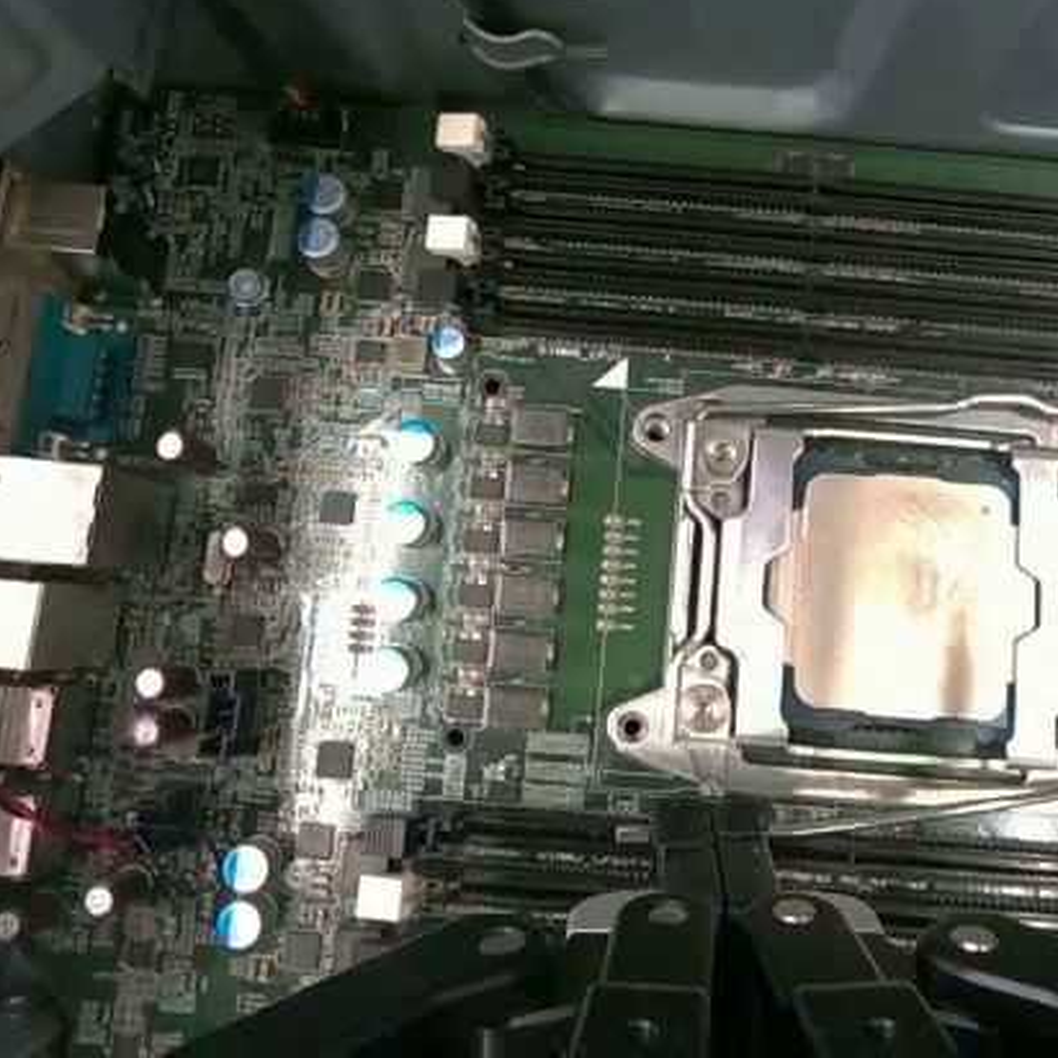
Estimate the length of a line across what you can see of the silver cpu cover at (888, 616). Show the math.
Physical size ~ 7.4 cm
Edges: (883, 801), (895, 402)
Apparent size = sqrt((895 - 883)**2 + (801 - 402)**2) = 399 px
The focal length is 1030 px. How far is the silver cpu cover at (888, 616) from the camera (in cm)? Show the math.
Distance from the camera = focal length * physical size / apparent size = 1030 * 7.4 / 399 = 19.1 cm
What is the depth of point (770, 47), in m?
0.19
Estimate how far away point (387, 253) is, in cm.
20.1
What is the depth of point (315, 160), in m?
0.20
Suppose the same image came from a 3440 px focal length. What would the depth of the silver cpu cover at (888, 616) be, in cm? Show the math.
Distance from the camera = focal length * physical size / apparent size = 3440 * 7.4 / 399 = 63.8 cm
